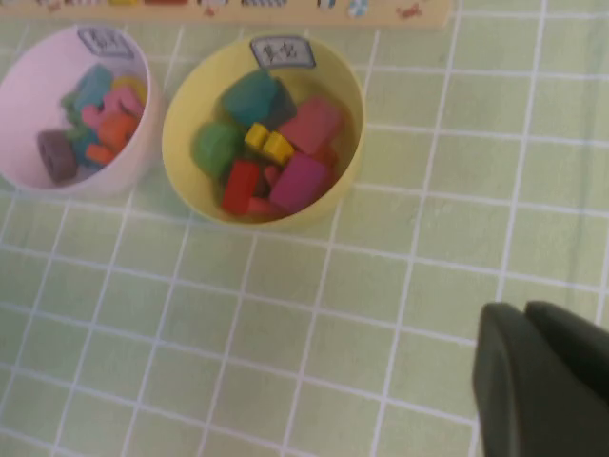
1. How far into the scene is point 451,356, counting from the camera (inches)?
11.9 in
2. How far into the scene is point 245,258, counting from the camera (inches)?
13.9 in
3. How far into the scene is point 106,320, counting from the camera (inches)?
14.6 in
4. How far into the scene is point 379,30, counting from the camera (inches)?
14.3 in
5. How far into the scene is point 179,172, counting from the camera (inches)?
13.3 in
